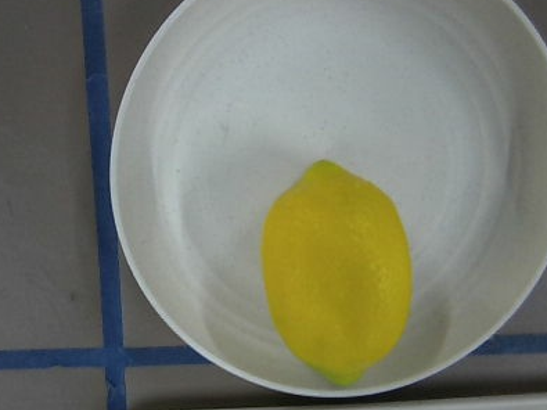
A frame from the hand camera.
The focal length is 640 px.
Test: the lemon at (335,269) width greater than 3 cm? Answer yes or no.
yes
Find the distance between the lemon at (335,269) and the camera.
Somewhere near 24.7 cm.
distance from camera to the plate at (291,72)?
Estimated at 29.2 cm.
